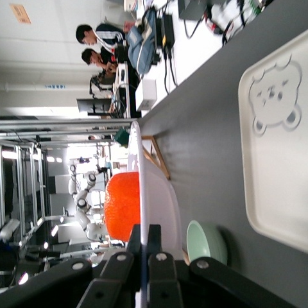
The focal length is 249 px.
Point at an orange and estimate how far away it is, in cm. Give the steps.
Location: (122, 205)
Opposite edges: (122, 173), (122, 240)
Span in pixels = 240 - 173 = 67 px
Real span: about 5.7 cm
Depth = focal length * real span / span in pixels = 249 * 5.7 / 67 = 21.2 cm
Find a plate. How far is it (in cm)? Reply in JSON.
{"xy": [159, 199], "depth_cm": 17.1}
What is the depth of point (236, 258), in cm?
48.0
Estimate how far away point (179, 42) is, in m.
0.78
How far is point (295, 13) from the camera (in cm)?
31.6
